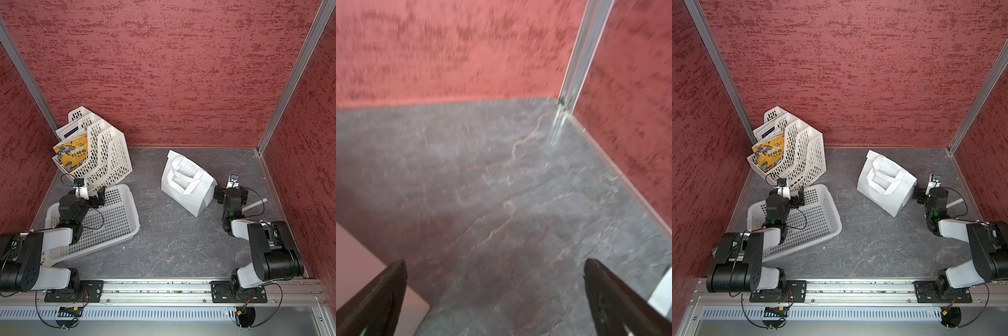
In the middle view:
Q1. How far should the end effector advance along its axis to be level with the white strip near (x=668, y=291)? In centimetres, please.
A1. 5.5

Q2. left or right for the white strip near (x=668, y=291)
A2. right

